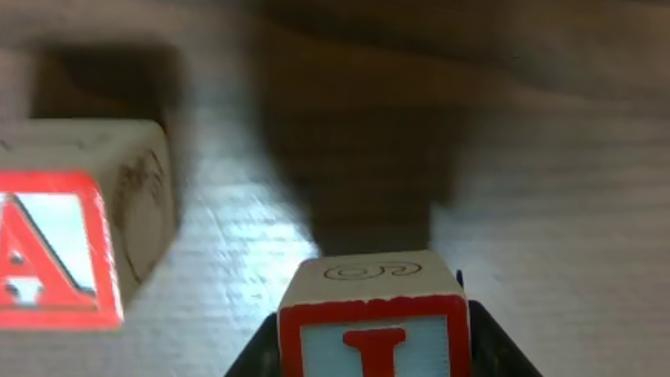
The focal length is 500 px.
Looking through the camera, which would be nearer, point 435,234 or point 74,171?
point 74,171

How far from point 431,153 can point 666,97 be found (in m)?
0.052

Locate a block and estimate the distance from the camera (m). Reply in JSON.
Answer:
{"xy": [22, 243], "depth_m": 0.086}

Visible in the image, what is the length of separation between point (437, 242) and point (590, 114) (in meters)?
0.044

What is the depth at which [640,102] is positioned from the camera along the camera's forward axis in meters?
0.103

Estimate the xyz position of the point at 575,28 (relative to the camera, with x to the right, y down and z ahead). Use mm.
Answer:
(49, -33, 98)

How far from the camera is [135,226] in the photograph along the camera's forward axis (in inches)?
3.79

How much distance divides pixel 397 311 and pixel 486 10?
6.2 cm

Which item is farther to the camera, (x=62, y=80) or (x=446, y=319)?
(x=62, y=80)

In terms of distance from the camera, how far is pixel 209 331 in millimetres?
129

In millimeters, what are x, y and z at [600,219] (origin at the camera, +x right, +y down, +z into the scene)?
(62, 7, 114)

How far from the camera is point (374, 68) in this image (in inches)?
4.04

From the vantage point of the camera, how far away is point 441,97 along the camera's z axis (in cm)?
10.4

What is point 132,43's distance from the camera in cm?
10.2

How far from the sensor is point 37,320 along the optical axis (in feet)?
0.301

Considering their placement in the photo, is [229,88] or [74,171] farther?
[229,88]

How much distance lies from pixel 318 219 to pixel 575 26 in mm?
69

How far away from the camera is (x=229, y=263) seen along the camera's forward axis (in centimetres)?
12.1
